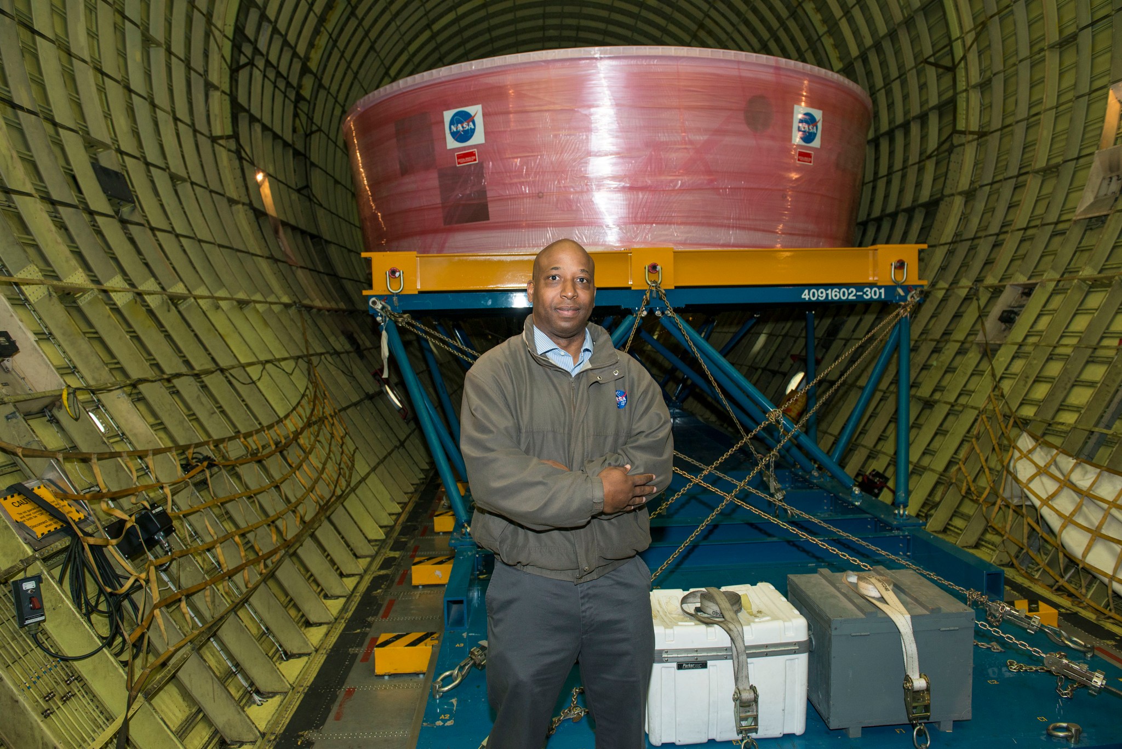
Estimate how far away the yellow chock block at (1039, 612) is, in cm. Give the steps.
Edge pixels: (1012, 601), (1058, 626)
Real span ≈ 34.1 cm
Apparent span = √((1058 - 1012)² + (626 - 601)²) = 52 px
Focal length ≈ 680 px
Distance from the camera = focal length × real span / apparent span = 680 × 34.1 / 52 = 445.9 cm
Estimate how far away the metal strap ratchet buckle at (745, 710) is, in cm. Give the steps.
Edge pixels: (750, 685), (753, 733)
Real span ≈ 21.9 cm
Apparent span = √((753 - 750)² + (733 - 685)²) = 48 px
Distance from the camera = focal length × real span / apparent span = 680 × 21.9 / 48 = 310.2 cm
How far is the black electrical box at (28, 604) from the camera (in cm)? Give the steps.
Edge pixels: (25, 577), (33, 623)
Real span ≈ 21.1 cm
Apparent span = √((33 - 25)² + (623 - 577)²) = 47 px
Distance from the camera = focal length × real span / apparent span = 680 × 21.1 / 47 = 305.3 cm
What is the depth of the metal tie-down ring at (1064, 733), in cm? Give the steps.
Edge pixels: (1048, 726), (1080, 736)
Real span ≈ 15.6 cm
Apparent span = √((1080 - 1048)² + (736 - 726)²) = 34 px
Distance from the camera = focal length × real span / apparent span = 680 × 15.6 / 34 = 312.0 cm
